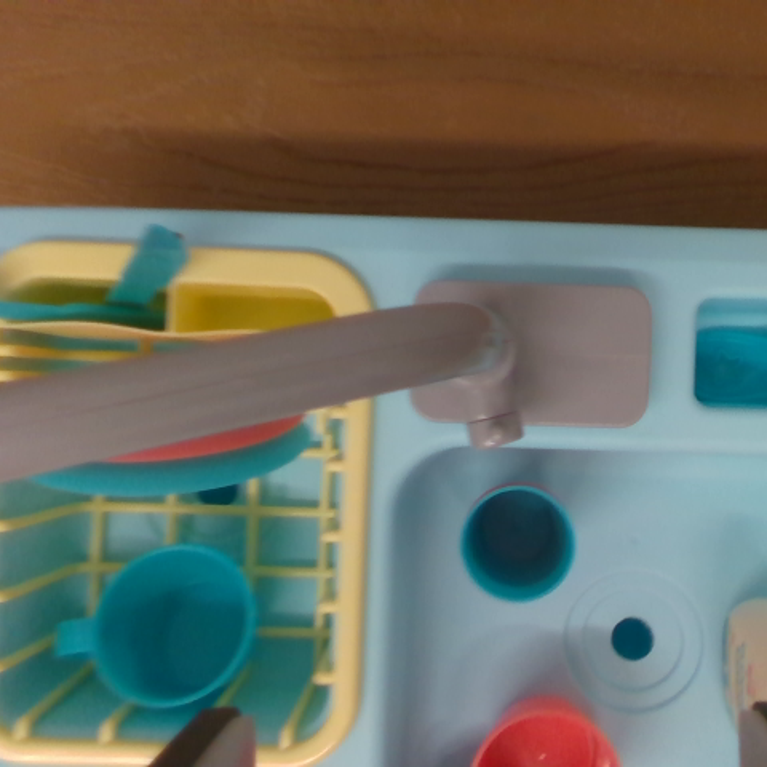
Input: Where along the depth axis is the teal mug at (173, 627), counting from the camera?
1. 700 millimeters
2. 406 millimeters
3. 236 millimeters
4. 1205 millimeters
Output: 2
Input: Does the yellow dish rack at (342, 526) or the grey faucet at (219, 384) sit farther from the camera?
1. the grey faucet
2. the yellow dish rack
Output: 2
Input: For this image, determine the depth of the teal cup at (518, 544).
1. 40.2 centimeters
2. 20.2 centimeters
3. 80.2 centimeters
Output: 1
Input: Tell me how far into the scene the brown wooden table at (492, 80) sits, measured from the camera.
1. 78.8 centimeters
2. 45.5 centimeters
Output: 2
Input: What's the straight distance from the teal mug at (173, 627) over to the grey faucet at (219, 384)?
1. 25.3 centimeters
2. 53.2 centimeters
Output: 1
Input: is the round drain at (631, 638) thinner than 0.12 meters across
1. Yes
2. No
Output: 1
